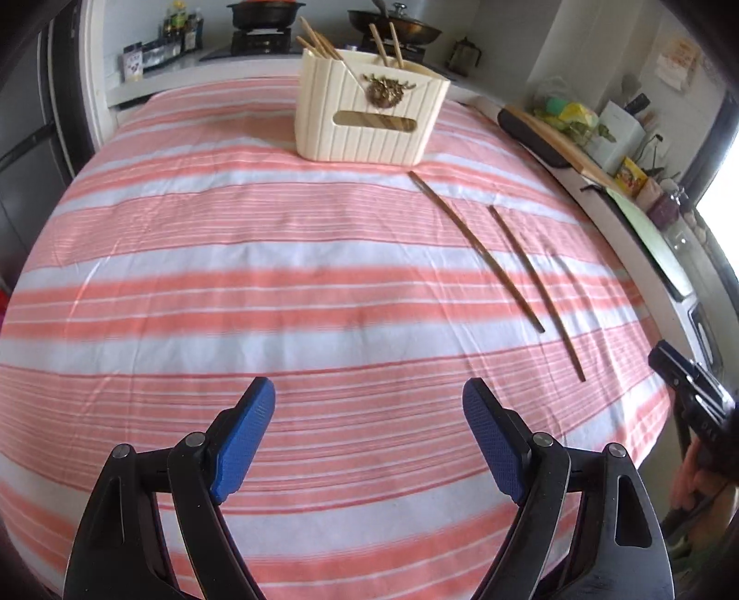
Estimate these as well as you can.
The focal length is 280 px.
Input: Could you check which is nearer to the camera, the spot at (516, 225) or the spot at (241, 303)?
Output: spot at (241, 303)
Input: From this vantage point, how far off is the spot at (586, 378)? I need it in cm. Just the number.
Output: 20.9
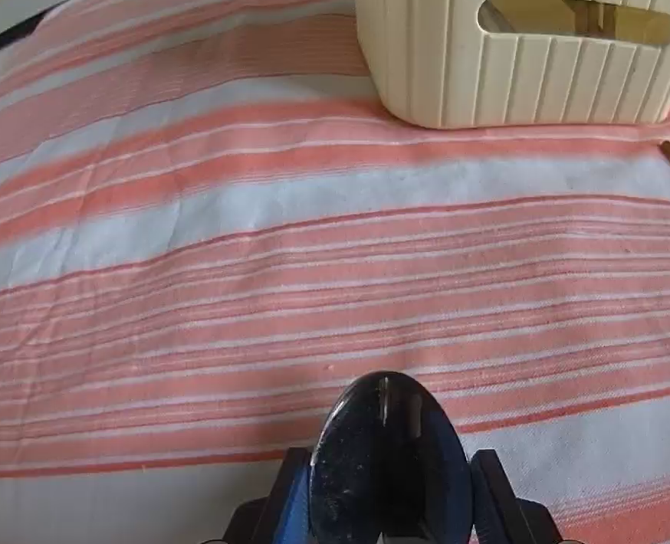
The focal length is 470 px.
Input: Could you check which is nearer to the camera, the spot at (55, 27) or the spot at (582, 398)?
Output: spot at (582, 398)
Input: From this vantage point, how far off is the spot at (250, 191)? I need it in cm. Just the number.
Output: 18.5
